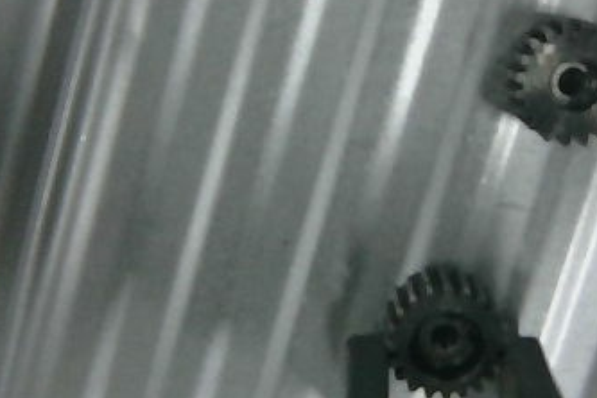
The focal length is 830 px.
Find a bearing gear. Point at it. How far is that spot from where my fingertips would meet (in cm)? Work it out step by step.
Where the fingertips would meet: at (445, 395), depth ≈ 16.0 cm
Bearing gear: at (567, 70), depth ≈ 14.1 cm
Ahead = object depth - fingertip depth = 14.1 - 16.0 = -1.9 cm
Right of the fingertips ≈ 2.0 cm
Down from the fingertips ≈ -6.2 cm
Total distance = √(ahead² + right² + down²) = √((-1.9)² + 2.0² + (-6.2)²) = 6.8 cm
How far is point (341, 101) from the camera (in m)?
0.150
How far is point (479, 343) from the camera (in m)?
0.150
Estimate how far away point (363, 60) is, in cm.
14.9
